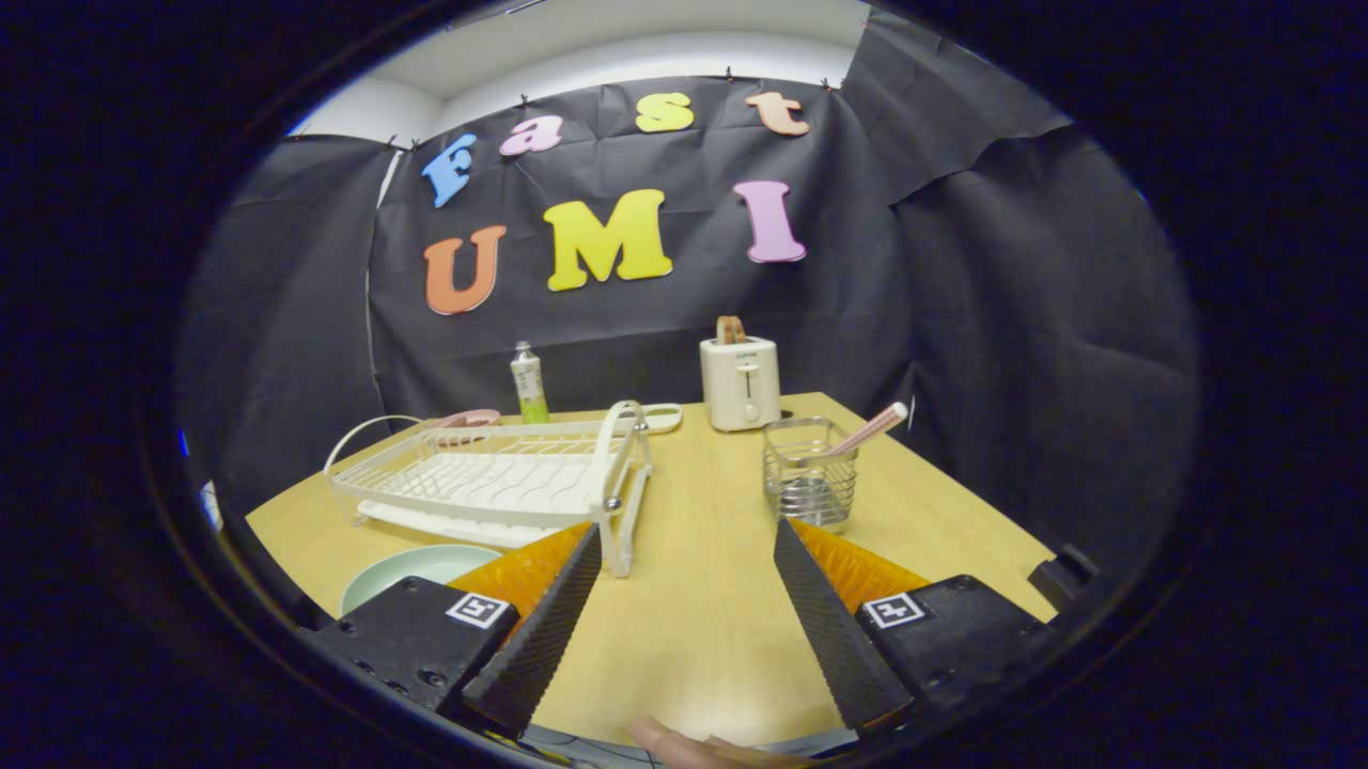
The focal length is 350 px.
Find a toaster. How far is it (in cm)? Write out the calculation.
Position in the image: (740, 382)
Endpoints: (704, 385), (778, 381)
Size in pixels = sqrt((778 - 704)**2 + (385 - 381)**2) = 74 px
Actual size ~ 12.9 cm
Depth = focal length * actual size / size in pixels = 350 * 12.9 / 74 = 61.0 cm
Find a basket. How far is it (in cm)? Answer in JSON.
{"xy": [810, 473], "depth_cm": 27.1}
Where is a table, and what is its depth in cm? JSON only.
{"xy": [696, 630], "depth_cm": 17.9}
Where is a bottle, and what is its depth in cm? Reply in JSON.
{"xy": [527, 385], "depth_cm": 65.1}
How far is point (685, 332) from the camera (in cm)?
88.4
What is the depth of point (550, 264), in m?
0.836
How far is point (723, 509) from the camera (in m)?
0.355
